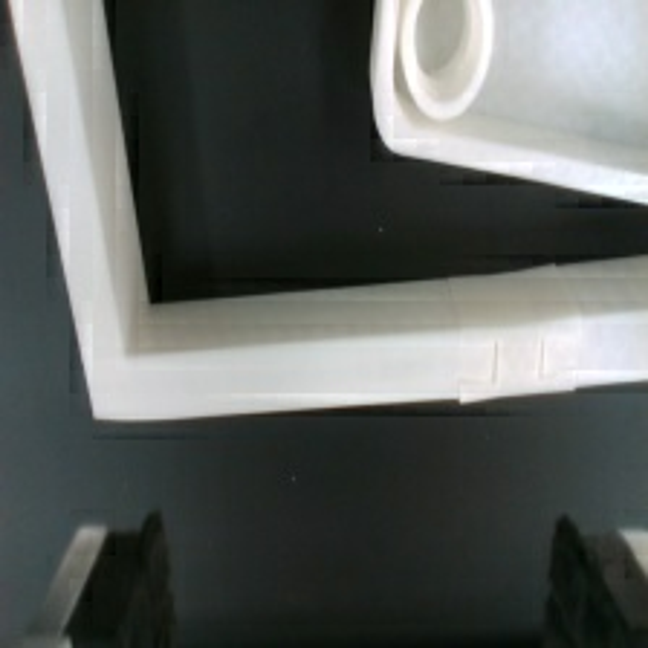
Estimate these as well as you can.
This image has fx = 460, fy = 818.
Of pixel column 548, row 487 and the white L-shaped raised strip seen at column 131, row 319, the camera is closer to the white L-shaped raised strip seen at column 131, row 319.
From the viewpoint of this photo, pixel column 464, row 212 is 8.6 in away.
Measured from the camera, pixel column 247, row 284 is 9.1 in away.
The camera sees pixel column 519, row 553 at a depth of 10.8 in.
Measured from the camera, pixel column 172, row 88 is 8.2 in away.
